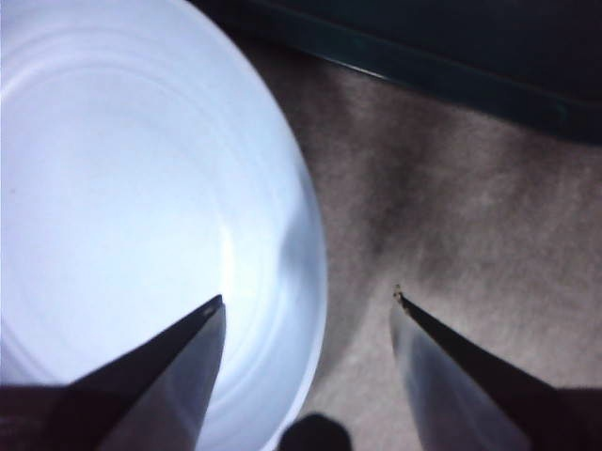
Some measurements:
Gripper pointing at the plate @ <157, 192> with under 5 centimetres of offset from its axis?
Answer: no
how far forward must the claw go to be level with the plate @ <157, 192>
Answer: 2.2 inches
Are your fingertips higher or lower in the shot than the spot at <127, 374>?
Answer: higher
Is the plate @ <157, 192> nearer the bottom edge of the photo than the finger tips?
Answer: no
